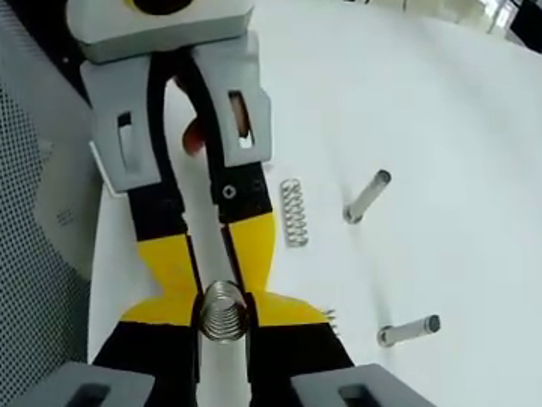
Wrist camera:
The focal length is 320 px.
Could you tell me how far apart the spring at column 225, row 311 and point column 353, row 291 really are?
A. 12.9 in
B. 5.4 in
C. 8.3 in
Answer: B
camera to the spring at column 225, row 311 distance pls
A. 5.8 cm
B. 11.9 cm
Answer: B
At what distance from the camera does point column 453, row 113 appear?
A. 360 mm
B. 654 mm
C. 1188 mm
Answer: A
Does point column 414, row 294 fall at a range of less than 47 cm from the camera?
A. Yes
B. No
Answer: A
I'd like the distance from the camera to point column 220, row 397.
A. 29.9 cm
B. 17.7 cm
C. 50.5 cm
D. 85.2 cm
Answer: B
